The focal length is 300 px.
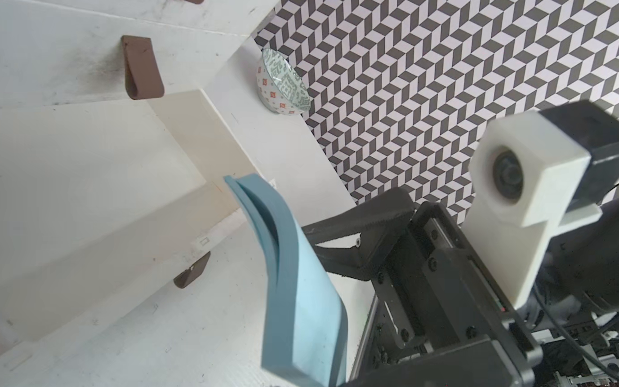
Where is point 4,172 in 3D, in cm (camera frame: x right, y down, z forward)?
(-21.3, -1.2, 24.2)

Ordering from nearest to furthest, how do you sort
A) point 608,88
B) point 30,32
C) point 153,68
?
point 30,32 < point 153,68 < point 608,88

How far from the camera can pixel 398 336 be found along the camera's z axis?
177 mm

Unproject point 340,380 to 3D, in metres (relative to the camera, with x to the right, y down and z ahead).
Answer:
(0.014, 0.078, 0.126)

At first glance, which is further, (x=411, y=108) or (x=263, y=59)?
(x=411, y=108)

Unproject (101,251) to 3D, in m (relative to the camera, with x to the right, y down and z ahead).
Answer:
(-0.167, 0.047, 0.263)

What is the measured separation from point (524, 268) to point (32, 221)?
0.316 meters

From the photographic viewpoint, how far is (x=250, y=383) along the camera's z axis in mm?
307

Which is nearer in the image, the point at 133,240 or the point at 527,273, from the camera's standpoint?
the point at 527,273

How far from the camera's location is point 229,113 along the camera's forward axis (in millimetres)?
499

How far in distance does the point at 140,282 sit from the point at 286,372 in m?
0.149

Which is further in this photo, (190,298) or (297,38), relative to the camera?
(297,38)

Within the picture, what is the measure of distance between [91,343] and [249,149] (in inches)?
12.59

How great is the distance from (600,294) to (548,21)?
23.12 inches

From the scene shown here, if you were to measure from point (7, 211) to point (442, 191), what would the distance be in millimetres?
715

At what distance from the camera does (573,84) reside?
551 mm

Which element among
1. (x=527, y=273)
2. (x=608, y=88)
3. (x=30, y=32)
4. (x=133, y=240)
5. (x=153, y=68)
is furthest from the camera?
(x=608, y=88)

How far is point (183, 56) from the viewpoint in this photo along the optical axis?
10.63 inches

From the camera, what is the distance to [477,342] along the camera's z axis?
115 millimetres

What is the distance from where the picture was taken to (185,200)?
0.345m

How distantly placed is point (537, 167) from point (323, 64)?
668mm

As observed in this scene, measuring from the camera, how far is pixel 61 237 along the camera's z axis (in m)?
0.248

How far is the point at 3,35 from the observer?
0.541 ft
